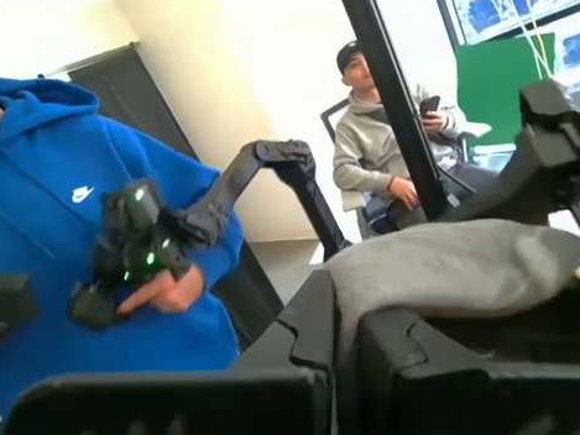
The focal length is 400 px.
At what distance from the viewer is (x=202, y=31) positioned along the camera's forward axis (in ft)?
8.91

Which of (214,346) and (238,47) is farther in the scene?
(238,47)

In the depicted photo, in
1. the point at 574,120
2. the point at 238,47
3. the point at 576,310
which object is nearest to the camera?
the point at 576,310

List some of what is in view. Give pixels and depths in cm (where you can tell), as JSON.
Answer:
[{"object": "blue hoodie", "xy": [9, 179], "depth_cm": 61.4}, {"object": "cloth", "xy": [392, 284]}]

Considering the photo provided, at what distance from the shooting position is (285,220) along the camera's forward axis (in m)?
3.80

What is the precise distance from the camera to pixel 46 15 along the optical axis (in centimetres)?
235.3

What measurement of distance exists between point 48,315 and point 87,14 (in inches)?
99.87

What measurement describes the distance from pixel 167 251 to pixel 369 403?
1.855 ft

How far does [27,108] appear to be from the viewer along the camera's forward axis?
652mm

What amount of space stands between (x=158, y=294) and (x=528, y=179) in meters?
0.54

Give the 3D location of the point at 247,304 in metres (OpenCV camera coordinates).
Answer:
(-0.276, 0.576, 2.656)

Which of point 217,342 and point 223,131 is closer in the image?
point 217,342

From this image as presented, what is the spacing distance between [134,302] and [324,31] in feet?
8.12

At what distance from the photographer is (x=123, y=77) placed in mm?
2348

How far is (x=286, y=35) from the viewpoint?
2651 millimetres

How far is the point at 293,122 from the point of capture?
9.434 ft

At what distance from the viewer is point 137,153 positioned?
2.359 feet

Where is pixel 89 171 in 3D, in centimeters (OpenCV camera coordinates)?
(-33.2, -7.7, 67.0)
